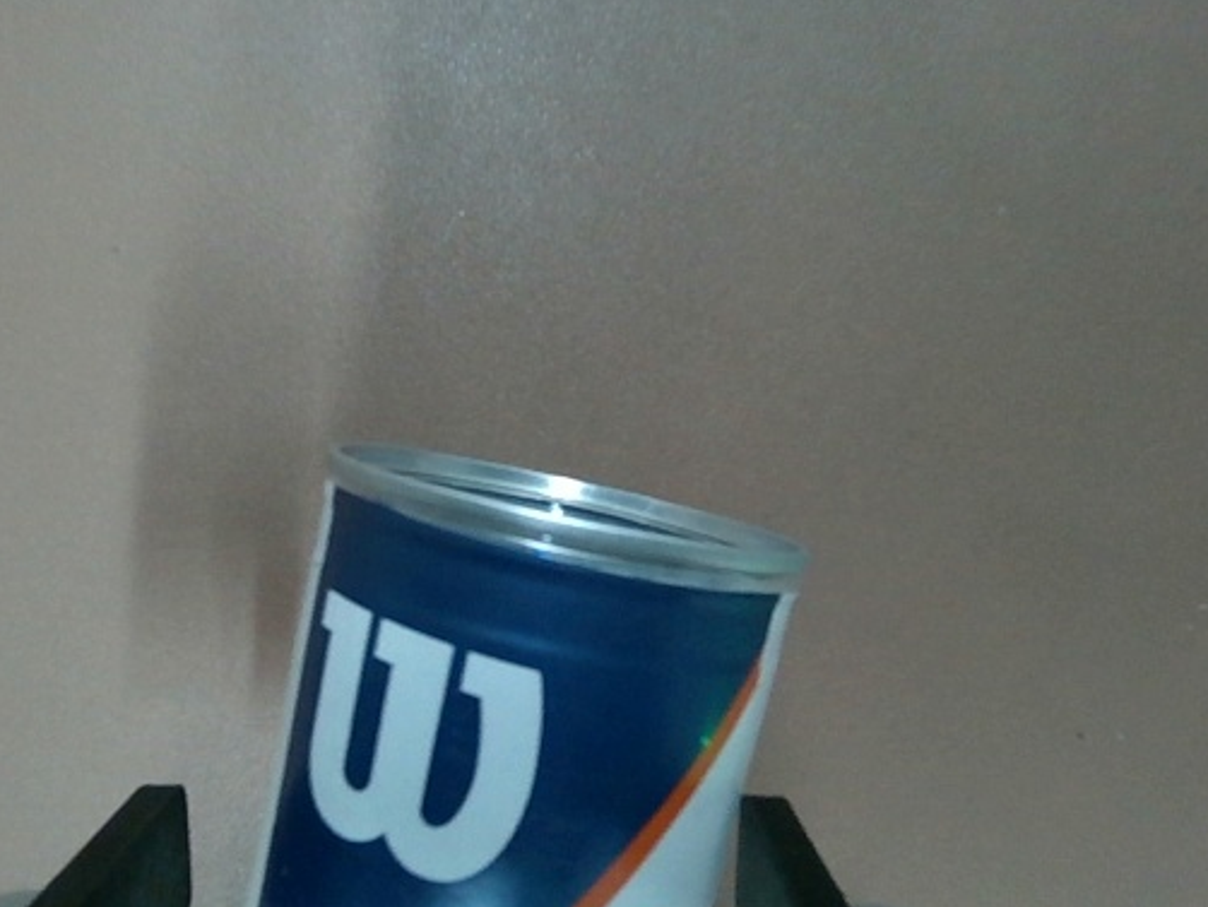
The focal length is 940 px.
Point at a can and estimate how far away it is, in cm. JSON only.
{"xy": [533, 672], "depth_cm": 11.4}
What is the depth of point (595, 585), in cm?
11.4
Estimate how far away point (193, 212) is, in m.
0.179
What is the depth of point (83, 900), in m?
0.116
